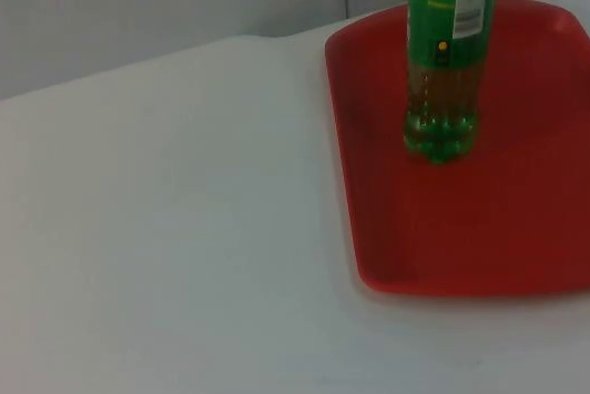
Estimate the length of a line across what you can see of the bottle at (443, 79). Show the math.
True size ≈ 5.6 cm
Opposite edges: (408, 78), (480, 81)
Size in the image = sqrt((480 - 408)^2 + (81 - 78)^2) = 72 px
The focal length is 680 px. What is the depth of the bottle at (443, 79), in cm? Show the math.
Depth = focal length * true size / size in the image = 680 * 5.6 / 72 = 52.9 cm
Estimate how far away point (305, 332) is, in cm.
48.1
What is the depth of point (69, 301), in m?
0.515
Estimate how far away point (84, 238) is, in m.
0.557
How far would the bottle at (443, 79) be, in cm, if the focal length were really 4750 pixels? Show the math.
Depth = focal length * true size / size in the image = 4750 * 5.6 / 72 = 369.4 cm
